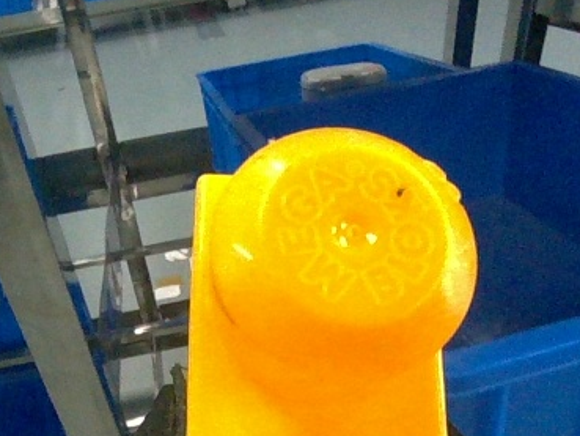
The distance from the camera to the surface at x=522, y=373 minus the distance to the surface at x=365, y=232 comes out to 24.9 centimeters.
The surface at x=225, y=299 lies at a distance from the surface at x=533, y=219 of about 78.8 centimeters.
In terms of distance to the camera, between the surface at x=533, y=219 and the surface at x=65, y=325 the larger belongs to the surface at x=533, y=219.
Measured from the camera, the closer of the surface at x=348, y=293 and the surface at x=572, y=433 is the surface at x=348, y=293.
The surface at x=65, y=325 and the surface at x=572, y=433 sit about 30.7 centimeters from each other.
